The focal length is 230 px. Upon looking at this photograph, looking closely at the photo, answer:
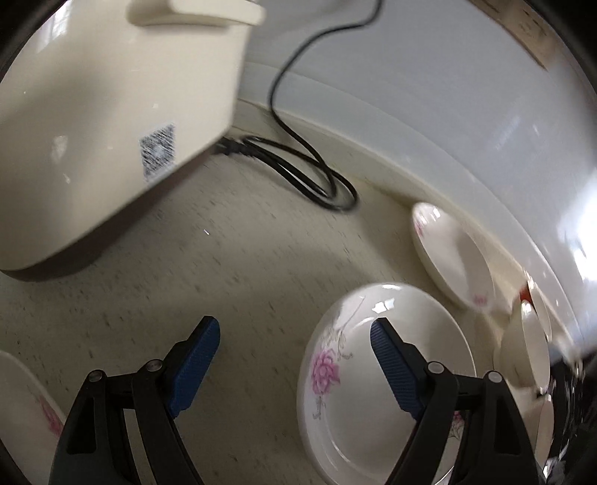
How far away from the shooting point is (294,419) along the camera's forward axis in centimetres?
10.6

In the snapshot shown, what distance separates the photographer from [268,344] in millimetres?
129

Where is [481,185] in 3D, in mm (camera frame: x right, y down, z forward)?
(247, -98, 222)

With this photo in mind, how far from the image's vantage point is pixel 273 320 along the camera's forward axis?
0.454ft

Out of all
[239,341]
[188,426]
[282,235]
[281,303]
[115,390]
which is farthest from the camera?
[282,235]

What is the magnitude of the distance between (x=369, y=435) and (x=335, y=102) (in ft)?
1.05

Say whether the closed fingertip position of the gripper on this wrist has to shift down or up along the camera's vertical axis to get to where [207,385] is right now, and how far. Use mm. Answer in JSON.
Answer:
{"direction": "down", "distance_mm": 32}

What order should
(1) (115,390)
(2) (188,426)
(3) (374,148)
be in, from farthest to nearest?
(3) (374,148) > (2) (188,426) > (1) (115,390)

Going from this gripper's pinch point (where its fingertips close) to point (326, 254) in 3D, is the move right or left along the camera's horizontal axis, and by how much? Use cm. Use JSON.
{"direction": "right", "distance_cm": 2.5}

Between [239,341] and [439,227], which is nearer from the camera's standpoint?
[239,341]

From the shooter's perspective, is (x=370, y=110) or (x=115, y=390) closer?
(x=115, y=390)

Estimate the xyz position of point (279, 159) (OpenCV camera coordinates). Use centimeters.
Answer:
(-1.5, -9.4, 20.3)

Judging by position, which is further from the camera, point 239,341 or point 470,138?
point 470,138

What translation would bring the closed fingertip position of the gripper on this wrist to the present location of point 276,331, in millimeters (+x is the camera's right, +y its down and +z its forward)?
(-11, 9, 5)

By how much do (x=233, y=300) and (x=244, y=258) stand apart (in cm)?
3.3

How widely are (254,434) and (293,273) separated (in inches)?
4.26

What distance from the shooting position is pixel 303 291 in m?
0.16

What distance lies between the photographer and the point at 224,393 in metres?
0.10

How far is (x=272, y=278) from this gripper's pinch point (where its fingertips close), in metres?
0.04

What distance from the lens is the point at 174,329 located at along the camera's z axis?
11.4 cm

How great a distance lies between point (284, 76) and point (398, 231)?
0.768 ft

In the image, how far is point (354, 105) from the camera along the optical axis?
0.23m

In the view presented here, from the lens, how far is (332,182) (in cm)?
24.0

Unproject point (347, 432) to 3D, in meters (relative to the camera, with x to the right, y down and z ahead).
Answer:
(0.030, 0.100, 0.105)

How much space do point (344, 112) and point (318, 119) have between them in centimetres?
3.5

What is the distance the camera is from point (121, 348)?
0.312ft

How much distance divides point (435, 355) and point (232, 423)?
0.14m
